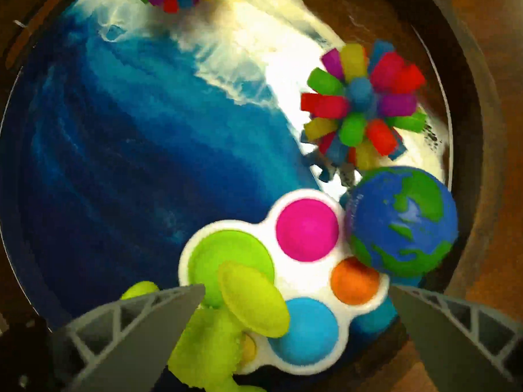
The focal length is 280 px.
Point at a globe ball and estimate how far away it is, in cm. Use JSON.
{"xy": [403, 220], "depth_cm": 13.3}
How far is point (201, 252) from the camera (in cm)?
18.2
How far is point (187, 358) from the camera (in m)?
0.141
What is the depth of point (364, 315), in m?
0.189
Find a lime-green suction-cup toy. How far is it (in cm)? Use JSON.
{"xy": [222, 345], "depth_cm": 14.6}
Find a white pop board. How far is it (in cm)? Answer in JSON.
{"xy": [307, 230], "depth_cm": 18.7}
